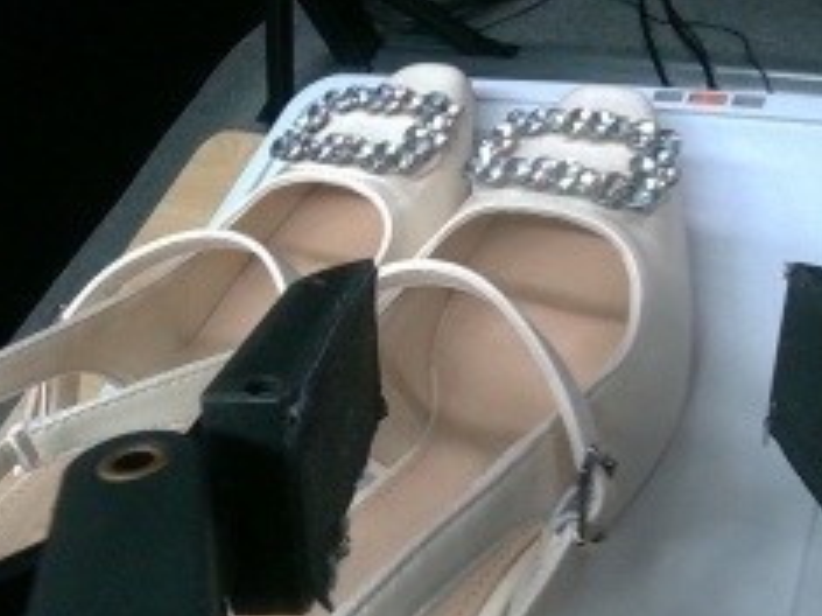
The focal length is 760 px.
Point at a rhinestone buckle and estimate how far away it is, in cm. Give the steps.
Position in the image: (634, 190)
Endpoints: (486, 138), (675, 171)
Span in the image = sqrt((675 - 486)^2 + (171 - 138)^2) = 192 px
Real span: about 5.7 cm
Distance = focal length * real span / span in the image = 760 * 5.7 / 192 = 22.6 cm
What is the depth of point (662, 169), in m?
0.214
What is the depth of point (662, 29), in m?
1.415
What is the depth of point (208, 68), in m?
1.474
